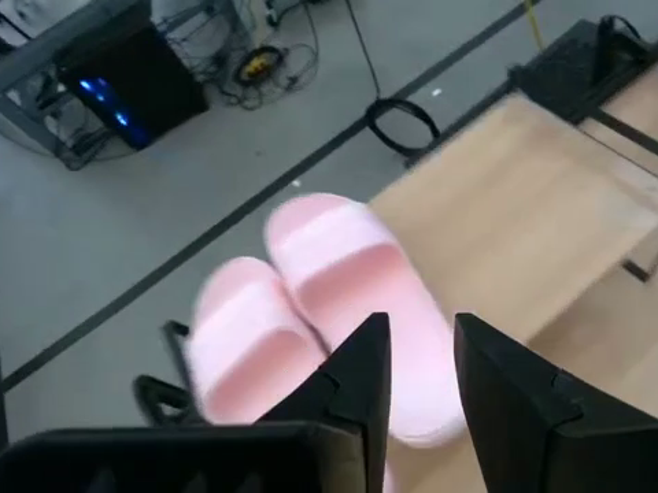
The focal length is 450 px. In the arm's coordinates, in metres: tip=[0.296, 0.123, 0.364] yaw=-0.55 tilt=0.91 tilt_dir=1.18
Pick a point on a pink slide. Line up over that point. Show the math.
Pink slide: at (350, 274)
Where the gripper would land: (468, 468)
Gap right in the picture ~ -0.072 m
Gap up in the picture ~ 0.121 m
Picture right, in the arm's axes = (cos(yaw), sin(yaw)) = (cos(-0.55), sin(-0.55)) = (0.853, -0.523)
Picture up, in the arm's axes = (-sin(yaw), cos(yaw)) = (0.523, 0.853)
Move = gap right * picture right + gap up * picture up = -0.072 * (0.853, -0.523) + 0.121 * (0.523, 0.853) = (0.002, 0.141) m
New position = tip + move = (0.296, 0.123) + (0.002, 0.141) = (0.298, 0.264) m
Length of the move = sqrt(0.002**2 + 0.141**2) = 0.141 m
Lined up already (within 0.02 m)? 0.141 >= 0.02, so no
